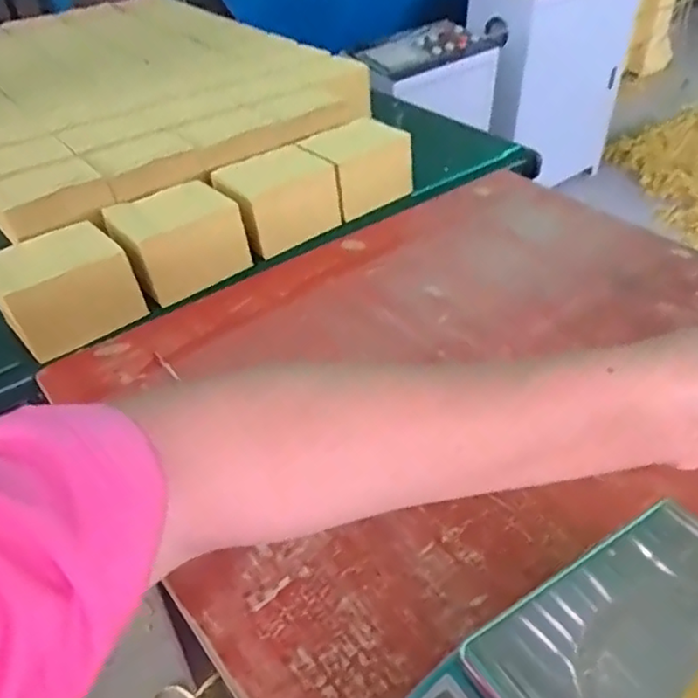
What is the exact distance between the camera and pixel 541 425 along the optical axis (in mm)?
257

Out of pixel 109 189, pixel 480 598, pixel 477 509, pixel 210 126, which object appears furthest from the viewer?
pixel 210 126

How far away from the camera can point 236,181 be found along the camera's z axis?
3.190 ft

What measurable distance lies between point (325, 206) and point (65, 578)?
0.863m

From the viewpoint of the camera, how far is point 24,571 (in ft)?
0.700

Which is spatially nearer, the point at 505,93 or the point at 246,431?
the point at 246,431

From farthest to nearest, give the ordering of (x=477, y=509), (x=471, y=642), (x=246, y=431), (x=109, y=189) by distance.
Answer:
1. (x=109, y=189)
2. (x=477, y=509)
3. (x=471, y=642)
4. (x=246, y=431)

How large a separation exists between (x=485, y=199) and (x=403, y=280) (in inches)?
10.99

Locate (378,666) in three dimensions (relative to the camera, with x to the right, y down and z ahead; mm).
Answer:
(24, 261, 523)

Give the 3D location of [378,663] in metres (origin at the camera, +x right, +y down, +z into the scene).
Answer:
(0.024, 0.259, 0.525)

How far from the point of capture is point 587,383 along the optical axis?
25.1cm

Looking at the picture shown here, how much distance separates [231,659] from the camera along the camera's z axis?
0.531m

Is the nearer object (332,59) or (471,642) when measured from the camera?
(471,642)

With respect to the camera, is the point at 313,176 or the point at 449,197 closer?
the point at 313,176

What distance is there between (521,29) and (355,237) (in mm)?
1761

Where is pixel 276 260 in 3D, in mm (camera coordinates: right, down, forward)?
(-113, -137, 993)

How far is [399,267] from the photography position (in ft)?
3.190

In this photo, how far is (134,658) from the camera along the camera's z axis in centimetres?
136.6

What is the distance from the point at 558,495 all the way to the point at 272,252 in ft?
1.840

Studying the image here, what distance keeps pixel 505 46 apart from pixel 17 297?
7.138 feet

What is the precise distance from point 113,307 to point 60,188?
0.686 feet

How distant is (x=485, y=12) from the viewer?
7.885 ft

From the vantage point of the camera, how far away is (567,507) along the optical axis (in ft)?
2.230
